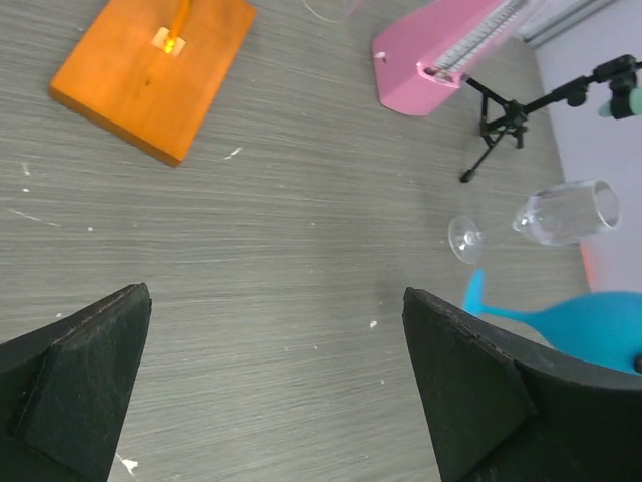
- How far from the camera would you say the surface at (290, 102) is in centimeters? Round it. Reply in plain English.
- The distance from the camera to the surface at (290, 102) is 50 cm.
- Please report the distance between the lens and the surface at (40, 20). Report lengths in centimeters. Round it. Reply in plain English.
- The surface at (40, 20) lies at roughly 35 cm from the camera.
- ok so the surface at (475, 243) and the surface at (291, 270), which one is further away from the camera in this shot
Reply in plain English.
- From the camera's viewpoint, the farther of the surface at (475, 243) and the surface at (291, 270) is the surface at (475, 243).
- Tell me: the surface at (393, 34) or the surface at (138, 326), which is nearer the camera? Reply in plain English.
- For the surface at (393, 34) versus the surface at (138, 326), closer to the camera is the surface at (138, 326).
